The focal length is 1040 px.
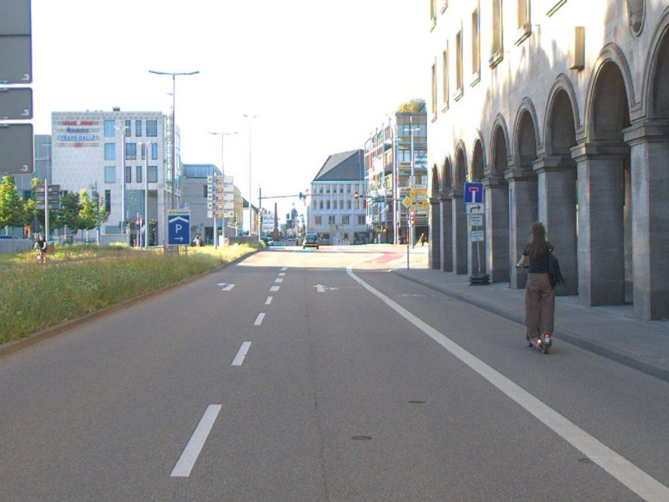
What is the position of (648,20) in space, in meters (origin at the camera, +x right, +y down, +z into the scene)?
(5.30, -3.70, 17.67)

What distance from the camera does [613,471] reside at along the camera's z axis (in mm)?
7066

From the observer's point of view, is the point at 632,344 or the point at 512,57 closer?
the point at 632,344

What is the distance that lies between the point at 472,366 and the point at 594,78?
9.88 metres

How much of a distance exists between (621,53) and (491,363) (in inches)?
323

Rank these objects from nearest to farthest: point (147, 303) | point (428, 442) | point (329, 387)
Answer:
point (428, 442)
point (329, 387)
point (147, 303)

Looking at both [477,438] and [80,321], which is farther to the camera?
[80,321]

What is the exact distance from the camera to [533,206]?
28.6 meters

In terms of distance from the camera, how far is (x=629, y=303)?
2145cm

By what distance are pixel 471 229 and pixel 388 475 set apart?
98.1 feet

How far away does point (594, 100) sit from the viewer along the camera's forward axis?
21066 millimetres

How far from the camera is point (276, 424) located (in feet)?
28.2

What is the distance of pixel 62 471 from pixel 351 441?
7.29 feet

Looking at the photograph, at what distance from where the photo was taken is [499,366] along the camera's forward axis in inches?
507

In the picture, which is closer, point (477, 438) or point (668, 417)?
point (477, 438)

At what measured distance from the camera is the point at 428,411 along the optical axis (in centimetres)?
950

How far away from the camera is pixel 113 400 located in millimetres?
9774

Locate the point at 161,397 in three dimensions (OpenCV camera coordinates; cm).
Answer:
(-167, 134, 1003)

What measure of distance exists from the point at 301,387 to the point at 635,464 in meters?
4.17

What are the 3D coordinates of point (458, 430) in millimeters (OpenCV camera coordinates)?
(999, 1377, 8453)

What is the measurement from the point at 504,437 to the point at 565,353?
6.31 metres

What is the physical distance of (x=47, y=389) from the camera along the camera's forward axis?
10.3m

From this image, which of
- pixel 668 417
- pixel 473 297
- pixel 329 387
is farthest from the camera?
pixel 473 297
